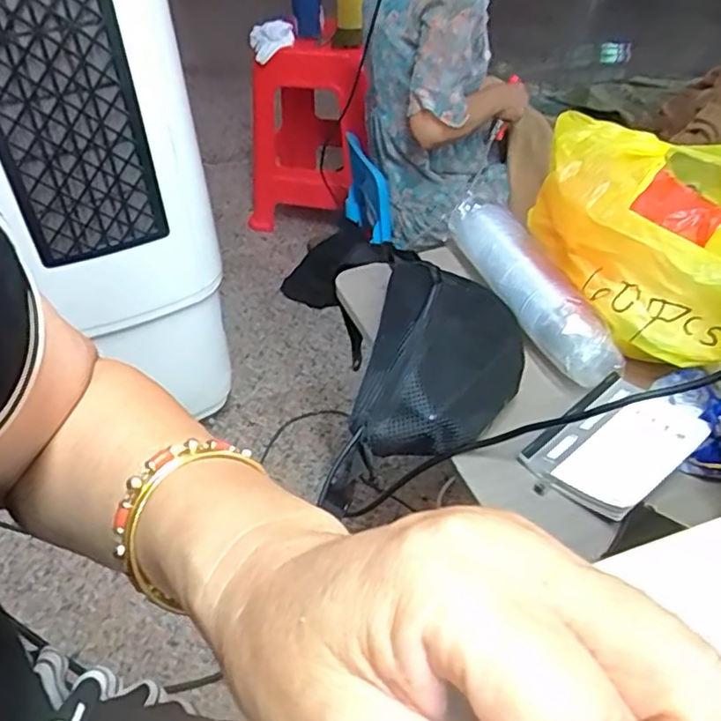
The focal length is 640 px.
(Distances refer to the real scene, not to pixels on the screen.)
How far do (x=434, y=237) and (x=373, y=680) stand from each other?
1.189m

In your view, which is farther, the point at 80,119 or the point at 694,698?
the point at 80,119

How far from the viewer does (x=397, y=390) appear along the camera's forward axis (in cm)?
53.9

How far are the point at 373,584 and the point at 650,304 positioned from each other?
52.2cm

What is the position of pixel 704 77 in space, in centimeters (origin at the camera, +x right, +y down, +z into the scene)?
(111.3, -91.6, 207.7)

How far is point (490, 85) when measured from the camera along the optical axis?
1.210 metres

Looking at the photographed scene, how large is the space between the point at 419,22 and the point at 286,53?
67.6 cm

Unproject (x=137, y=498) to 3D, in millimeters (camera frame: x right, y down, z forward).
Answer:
(-81, 50, 232)

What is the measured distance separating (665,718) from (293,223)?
1805 millimetres

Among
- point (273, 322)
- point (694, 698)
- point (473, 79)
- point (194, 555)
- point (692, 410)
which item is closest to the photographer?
point (694, 698)

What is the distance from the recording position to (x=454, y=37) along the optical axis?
1010mm

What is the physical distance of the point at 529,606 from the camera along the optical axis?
120mm

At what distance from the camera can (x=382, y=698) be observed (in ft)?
0.415

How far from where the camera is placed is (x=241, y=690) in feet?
0.485

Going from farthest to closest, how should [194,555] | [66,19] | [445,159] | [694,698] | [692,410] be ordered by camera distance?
[445,159], [66,19], [692,410], [194,555], [694,698]

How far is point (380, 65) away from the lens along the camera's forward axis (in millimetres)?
1150

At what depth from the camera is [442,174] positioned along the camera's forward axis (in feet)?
4.021

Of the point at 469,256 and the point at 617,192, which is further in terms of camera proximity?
the point at 469,256

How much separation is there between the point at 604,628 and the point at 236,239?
5.882 ft

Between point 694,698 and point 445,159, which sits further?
point 445,159

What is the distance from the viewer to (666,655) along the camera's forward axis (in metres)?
0.115

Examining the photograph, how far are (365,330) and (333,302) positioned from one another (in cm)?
83.2

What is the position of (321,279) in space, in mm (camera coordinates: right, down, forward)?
(-91, -188, 1497)
